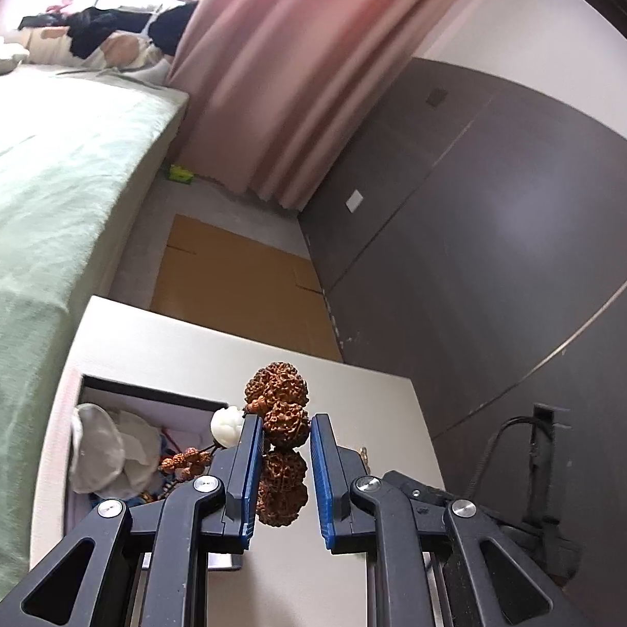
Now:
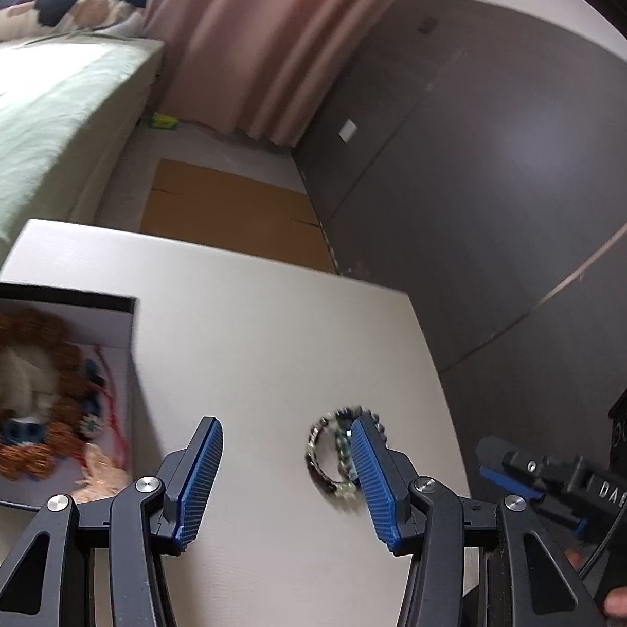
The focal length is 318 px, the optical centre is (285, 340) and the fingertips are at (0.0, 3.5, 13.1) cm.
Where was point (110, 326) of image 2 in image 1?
[179, 416]
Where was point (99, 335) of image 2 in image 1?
[165, 420]
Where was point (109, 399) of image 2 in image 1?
[185, 473]
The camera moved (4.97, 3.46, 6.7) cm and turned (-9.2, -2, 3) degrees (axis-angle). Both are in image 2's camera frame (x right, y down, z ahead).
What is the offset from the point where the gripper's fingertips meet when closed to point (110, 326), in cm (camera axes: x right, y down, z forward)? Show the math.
Same point in image 1: (179, 416)
Lens distortion: too large to triangulate
Estimated depth ~ 17.4 cm
Right of the camera ~ -10.7 cm
Down from the camera ~ -0.9 cm
Offset = (right, down, depth) - fingertips = (-10.7, -0.9, 17.4) - (0.0, 3.5, 13.1) = (-10.7, -4.4, 4.3) cm
Would closing now pinch that exact spot? no
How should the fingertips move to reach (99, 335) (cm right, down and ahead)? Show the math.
Same point in image 1: (165, 420)
Lens distortion: too large to triangulate
Estimated depth ~ 17.7 cm
Right of the camera ~ -11.8 cm
Down from the camera ~ -0.3 cm
Offset = (right, down, depth) - fingertips = (-11.8, -0.3, 17.7) - (0.0, 3.5, 13.1) = (-11.8, -3.8, 4.6) cm
Would closing now pinch that exact spot? no
